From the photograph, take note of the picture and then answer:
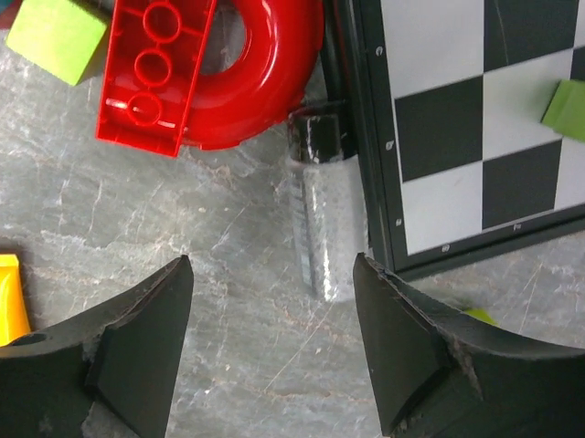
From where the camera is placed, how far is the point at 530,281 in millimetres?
257

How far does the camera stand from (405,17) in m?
0.135

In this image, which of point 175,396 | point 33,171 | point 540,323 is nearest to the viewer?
point 33,171

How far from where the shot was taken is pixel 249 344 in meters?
0.238

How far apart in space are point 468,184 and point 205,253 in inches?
5.08

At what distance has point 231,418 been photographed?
0.871 ft

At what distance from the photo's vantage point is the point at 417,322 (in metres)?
0.086

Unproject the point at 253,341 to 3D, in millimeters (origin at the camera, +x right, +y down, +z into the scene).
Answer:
(-24, 74, 238)

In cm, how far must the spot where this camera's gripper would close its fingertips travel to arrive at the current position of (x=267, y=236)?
5.8

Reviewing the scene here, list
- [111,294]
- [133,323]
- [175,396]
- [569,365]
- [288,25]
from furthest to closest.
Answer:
[175,396] → [111,294] → [288,25] → [133,323] → [569,365]

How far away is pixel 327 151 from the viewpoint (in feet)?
0.518

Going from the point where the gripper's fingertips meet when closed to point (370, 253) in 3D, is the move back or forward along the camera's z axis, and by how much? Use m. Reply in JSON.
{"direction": "forward", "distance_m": 0.038}

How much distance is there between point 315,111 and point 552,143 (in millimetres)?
101

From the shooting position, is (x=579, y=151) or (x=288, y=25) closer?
(x=288, y=25)

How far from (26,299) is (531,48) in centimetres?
25.4

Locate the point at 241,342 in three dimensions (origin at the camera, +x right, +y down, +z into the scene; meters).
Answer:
(-0.031, 0.075, 0.236)

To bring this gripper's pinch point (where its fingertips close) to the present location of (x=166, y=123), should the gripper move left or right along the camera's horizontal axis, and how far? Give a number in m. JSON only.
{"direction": "left", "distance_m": 0.042}

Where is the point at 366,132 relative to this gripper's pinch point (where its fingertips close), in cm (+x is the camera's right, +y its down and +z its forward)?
(3.6, -5.0, 0.2)

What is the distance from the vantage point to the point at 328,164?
6.29 inches

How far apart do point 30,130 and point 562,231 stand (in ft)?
0.804

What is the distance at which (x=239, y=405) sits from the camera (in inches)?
10.29

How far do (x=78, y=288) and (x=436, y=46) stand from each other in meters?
0.199

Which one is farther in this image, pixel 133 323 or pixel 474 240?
pixel 474 240

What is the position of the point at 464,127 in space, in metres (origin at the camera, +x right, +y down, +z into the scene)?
(0.068, -0.036, 0.158)

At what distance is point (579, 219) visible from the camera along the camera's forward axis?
0.190m

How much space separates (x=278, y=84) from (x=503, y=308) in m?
0.210
